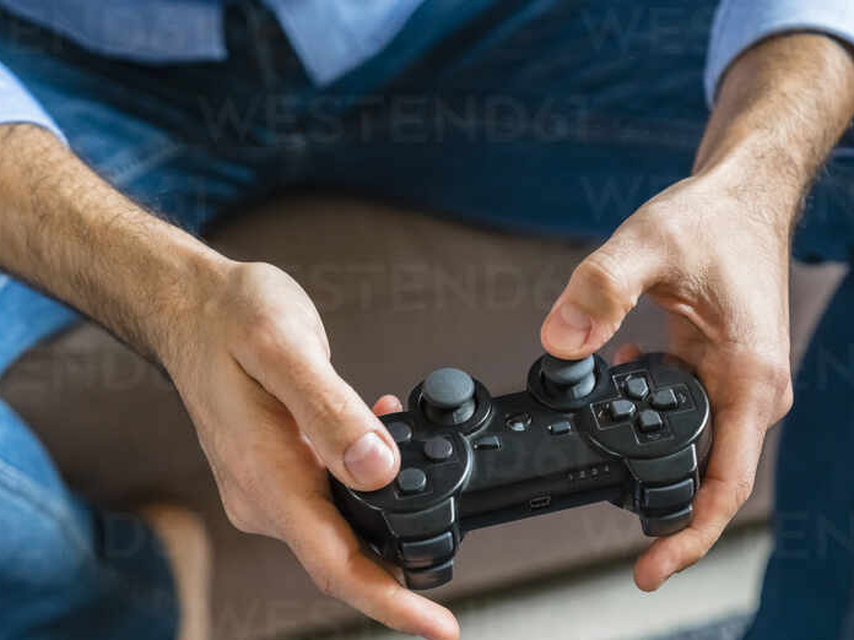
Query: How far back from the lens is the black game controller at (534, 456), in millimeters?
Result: About 821 mm from the camera.
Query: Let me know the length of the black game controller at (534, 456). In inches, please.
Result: around 6.1 in
